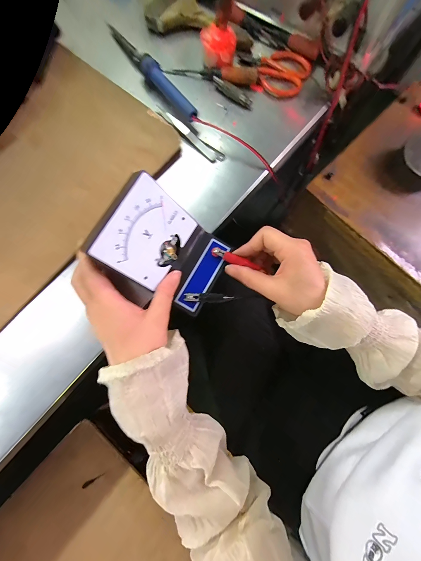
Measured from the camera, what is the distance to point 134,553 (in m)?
0.389

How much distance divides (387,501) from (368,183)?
0.489 meters

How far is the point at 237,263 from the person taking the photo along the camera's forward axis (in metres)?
0.269

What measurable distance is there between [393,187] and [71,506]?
2.742 ft

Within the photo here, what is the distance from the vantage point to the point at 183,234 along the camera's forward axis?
260 millimetres

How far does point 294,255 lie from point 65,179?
309 mm

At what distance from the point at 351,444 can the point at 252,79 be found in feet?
1.690

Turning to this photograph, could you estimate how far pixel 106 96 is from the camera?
33.0 centimetres

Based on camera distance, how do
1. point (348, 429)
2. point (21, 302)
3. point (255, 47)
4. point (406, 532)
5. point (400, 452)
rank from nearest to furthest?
point (406, 532), point (400, 452), point (21, 302), point (348, 429), point (255, 47)

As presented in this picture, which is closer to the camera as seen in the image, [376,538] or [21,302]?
[376,538]

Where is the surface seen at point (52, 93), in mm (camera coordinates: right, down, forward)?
(-232, -275, 340)

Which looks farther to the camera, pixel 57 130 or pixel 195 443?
pixel 57 130

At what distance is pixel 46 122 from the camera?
33.0cm

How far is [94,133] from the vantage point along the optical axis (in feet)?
1.046

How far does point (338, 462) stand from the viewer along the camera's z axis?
0.288 meters

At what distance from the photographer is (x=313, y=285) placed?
0.790 ft

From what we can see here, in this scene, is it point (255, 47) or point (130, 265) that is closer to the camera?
point (130, 265)

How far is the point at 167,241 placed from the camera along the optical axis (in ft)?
0.827

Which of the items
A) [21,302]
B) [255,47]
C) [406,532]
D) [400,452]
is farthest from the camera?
[255,47]

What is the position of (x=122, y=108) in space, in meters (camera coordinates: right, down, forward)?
(-0.122, -0.239, 0.322)

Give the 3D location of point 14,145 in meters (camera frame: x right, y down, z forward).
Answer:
(-0.277, -0.191, 0.327)

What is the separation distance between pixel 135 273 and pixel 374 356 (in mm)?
295

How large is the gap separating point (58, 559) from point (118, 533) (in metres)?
0.103
